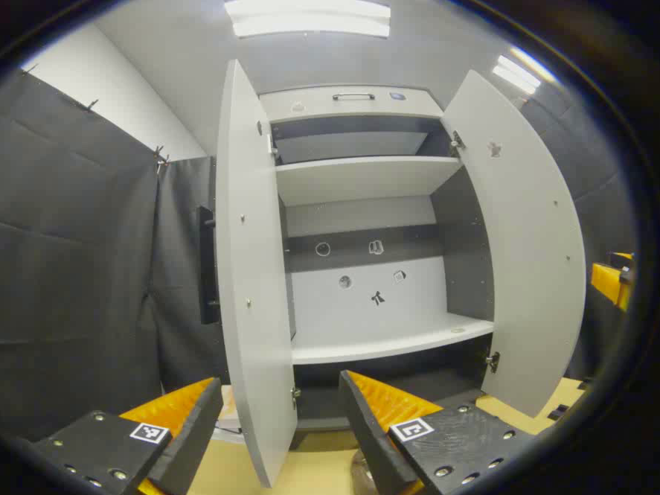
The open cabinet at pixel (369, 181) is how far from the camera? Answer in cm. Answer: 64.6 cm
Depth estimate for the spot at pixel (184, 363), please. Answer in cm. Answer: 79.2 cm
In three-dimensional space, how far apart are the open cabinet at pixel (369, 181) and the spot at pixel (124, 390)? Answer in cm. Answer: 119.0 cm
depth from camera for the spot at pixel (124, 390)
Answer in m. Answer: 0.474 m
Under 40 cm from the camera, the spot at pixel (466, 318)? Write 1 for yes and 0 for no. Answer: 0
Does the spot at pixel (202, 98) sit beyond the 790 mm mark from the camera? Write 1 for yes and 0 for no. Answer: 1
